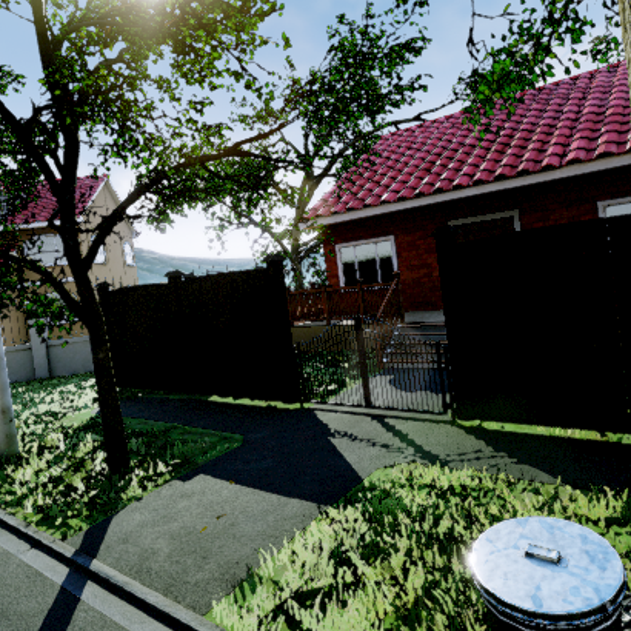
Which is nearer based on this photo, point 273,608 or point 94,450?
point 273,608

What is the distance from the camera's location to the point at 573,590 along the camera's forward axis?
7.06 feet

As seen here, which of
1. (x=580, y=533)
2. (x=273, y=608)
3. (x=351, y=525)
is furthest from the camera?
(x=351, y=525)

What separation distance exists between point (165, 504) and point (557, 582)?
4.61m

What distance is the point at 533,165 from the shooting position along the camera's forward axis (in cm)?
1023

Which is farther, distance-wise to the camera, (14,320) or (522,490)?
(14,320)

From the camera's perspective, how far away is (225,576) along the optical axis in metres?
4.32

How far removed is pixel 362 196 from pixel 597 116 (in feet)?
19.7

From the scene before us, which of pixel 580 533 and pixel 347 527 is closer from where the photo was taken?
pixel 580 533

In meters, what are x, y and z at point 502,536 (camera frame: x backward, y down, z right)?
(-2.58, 1.12, 0.97)

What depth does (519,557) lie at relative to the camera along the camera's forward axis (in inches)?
94.7

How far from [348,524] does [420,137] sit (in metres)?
13.7

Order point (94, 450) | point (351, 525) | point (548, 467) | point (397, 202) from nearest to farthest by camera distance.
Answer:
point (351, 525) → point (548, 467) → point (94, 450) → point (397, 202)

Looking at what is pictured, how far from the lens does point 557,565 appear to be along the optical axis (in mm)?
2305

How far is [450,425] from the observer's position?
6744 millimetres

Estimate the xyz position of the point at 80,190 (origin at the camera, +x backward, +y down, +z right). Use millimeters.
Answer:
(-28038, -7222, -13208)

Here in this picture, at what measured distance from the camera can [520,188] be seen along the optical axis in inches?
428

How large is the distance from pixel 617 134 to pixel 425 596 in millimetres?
9889

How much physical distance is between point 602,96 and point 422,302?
22.5 ft

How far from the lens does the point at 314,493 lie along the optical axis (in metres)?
5.41

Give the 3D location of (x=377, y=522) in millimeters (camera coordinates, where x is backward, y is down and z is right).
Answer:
(-4525, 1819, 571)

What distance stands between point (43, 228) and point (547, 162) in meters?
24.6

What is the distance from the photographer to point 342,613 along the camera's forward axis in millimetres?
3662
